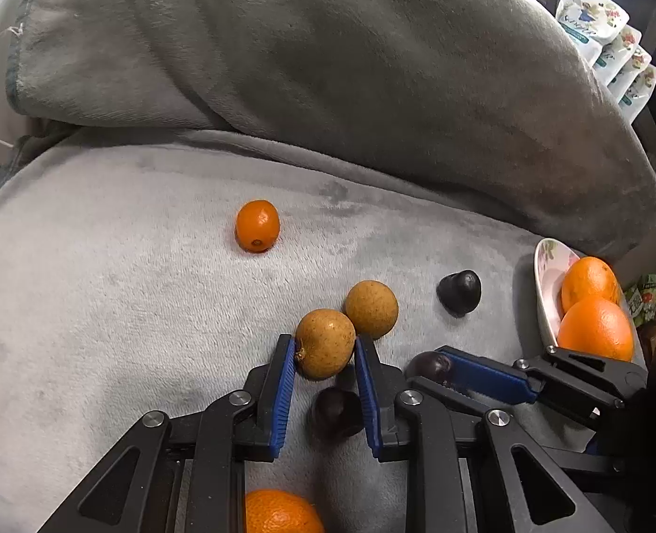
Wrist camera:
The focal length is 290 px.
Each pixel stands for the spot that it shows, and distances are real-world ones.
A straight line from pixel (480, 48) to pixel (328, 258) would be 6.6 inches long.
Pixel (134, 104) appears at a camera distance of 5.6 inches.
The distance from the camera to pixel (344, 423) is 4.0 inches.
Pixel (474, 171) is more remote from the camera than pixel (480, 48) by 3.4 inches.
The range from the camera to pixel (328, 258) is 6.3 inches.
